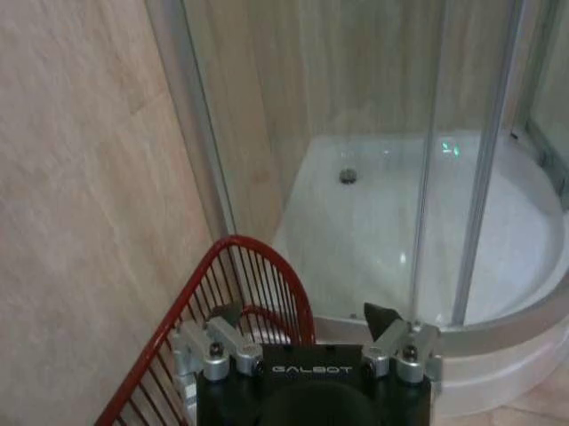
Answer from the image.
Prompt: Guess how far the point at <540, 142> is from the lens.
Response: It's 981 millimetres away.

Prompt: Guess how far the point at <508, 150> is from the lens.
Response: It's 1081 millimetres away.

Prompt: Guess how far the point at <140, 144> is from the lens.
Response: It's 405 millimetres away.

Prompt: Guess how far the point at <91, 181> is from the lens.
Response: It's 339 millimetres away.

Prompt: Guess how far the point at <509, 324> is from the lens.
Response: It's 595 millimetres away.

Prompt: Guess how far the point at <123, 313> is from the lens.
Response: It's 385 millimetres away.

